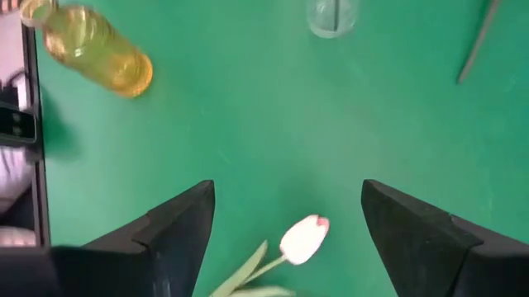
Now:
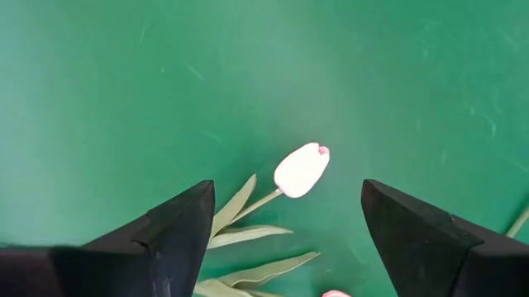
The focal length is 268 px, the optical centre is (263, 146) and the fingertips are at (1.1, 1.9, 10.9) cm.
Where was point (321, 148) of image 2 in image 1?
[320, 219]
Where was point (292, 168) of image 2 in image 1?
[296, 237]
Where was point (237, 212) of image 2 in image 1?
[250, 273]
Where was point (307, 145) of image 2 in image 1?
[308, 217]
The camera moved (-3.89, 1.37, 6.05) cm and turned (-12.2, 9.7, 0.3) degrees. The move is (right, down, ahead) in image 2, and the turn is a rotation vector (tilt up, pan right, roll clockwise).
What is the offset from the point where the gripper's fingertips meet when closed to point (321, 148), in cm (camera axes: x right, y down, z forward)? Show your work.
Match in image 1: (320, 219)
Lens distortion: small
With the camera's turn undone = (320, 219) rotated by (12.2, -9.7, -0.3) degrees = (273, 159)
Shift in x = 273 - 321 = -48 px
Pixels from centre = 273 - 263 = 10 px
Depth = (focal length * move right - pixels from centre * move ahead) / shift = (268 * (-3.89) - 10 * 6.05) / (-48) = (-1042.52 - 60.5) / (-48) = -1103.02 / (-48) = 23.0 cm
Right of the camera = (x - centre x) * depth / focal length = (321 - 263) * 23.0 / 268 = 5.0 cm
Down from the camera = (y - centre y) * depth / focal length = (148 - 146) * 23.0 / 268 = 0.2 cm
From the fingertips = (right, down, depth) - fingertips = (5.0, 0.2, 23.0) - (1.1, 1.9, 10.9) = (3.9, -1.7, 12.1) cm
Between the fingers? no
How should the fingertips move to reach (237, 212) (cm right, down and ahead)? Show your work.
Match in image 1: (250, 273)
Lens distortion: small
With the camera's turn undone = (250, 273) rotated by (12.2, -9.7, -0.3) degrees = (207, 211)
Shift in x = 207 - 237 = -30 px
Pixels from centre = 207 - 263 = -56 px
Depth = (focal length * move right - pixels from centre * move ahead) / shift = (268 * (-3.89) - (-56) * 6.05) / (-30) = (-1042.52 - (-338.8)) / (-30) = -703.72 / (-30) = 23.5 cm
Right of the camera = (x - centre x) * depth / focal length = (237 - 263) * 23.5 / 268 = -2.3 cm
Down from the camera = (y - centre y) * depth / focal length = (212 - 146) * 23.5 / 268 = 5.8 cm
From the fingertips = (right, down, depth) - fingertips = (-2.3, 5.8, 23.5) - (1.1, 1.9, 10.9) = (-3.4, 3.9, 12.6) cm
Between the fingers? no
